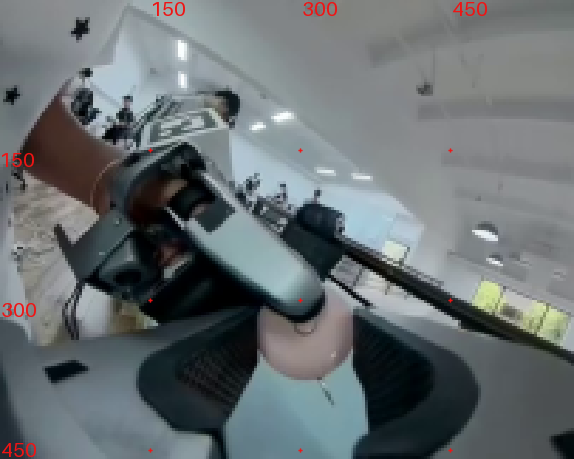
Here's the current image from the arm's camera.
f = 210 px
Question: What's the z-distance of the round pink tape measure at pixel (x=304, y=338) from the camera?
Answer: 0.11 metres

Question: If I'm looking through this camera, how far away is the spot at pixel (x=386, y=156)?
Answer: 3.50 metres

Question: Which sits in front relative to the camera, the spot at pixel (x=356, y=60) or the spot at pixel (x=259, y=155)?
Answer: the spot at pixel (x=356, y=60)

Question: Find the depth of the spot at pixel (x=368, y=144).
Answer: 3.20 metres

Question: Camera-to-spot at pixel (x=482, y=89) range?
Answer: 1.84 metres

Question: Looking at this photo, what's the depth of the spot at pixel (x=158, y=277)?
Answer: 0.14 metres

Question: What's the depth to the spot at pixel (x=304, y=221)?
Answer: 1.27 metres

